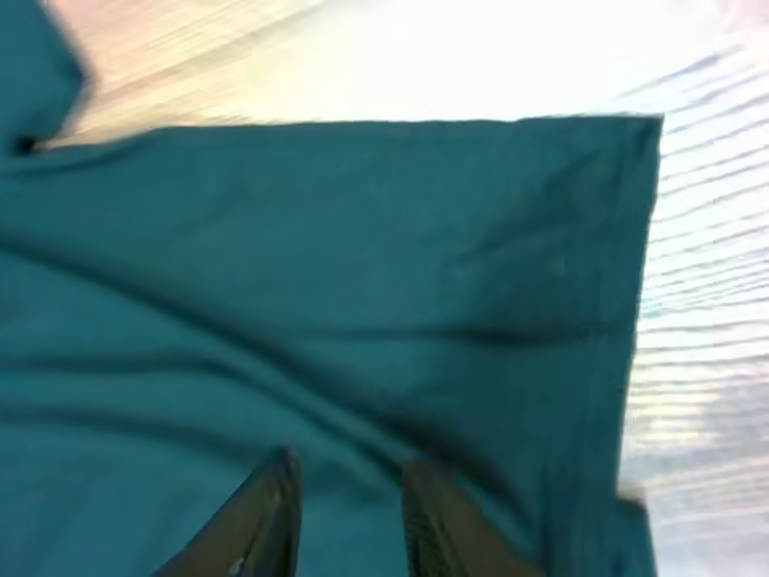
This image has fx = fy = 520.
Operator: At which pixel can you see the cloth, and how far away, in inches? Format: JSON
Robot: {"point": [258, 271], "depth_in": 12.6}
